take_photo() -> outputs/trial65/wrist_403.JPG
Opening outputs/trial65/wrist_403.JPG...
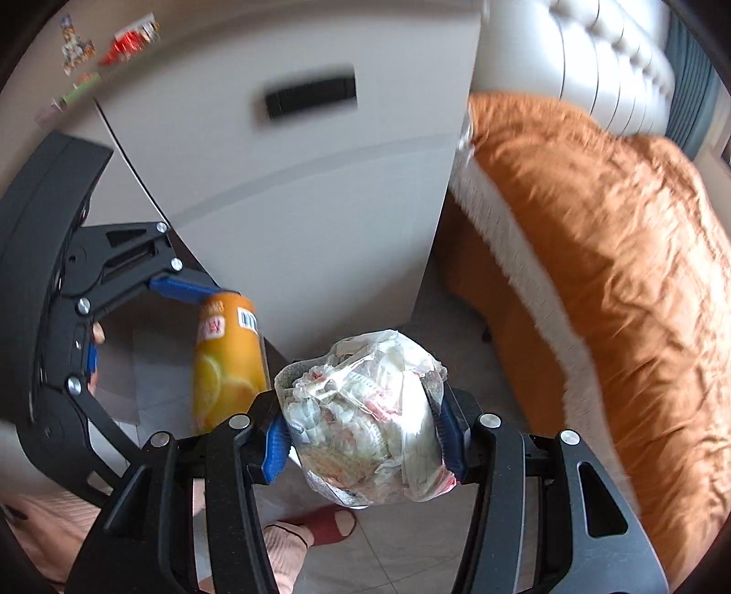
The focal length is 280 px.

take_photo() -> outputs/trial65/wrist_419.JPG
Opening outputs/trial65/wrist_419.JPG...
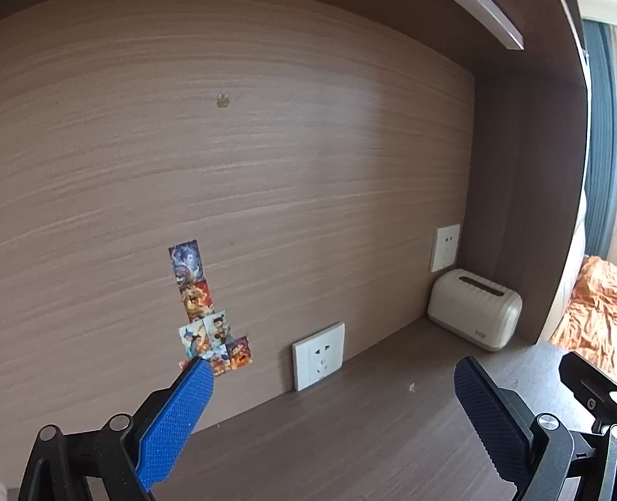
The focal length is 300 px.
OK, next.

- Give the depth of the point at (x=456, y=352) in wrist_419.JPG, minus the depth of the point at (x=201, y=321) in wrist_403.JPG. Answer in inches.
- 11.9 in
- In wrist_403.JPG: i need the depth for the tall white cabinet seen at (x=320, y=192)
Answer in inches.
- 10.9 in
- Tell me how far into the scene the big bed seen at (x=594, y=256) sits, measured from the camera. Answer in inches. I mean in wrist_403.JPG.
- 12.7 in
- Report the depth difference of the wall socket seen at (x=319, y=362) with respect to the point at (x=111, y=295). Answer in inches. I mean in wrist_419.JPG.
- 6.8 in
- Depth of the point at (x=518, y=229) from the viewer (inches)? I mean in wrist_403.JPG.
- 16.4 in
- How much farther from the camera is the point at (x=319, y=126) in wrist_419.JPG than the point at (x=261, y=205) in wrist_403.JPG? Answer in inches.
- 1.5 in
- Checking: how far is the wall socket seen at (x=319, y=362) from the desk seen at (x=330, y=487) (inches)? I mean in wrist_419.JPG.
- 7.0 in
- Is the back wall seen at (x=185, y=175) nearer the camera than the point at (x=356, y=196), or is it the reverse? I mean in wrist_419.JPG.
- the back wall seen at (x=185, y=175)
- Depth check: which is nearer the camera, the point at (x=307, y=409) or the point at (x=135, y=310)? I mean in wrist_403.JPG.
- the point at (x=307, y=409)
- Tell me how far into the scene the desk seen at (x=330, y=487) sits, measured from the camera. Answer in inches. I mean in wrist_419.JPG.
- 9.6 in
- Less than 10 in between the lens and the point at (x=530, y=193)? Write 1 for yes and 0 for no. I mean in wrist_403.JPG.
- 0
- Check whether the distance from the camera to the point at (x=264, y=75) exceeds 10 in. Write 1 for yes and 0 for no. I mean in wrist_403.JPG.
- 0
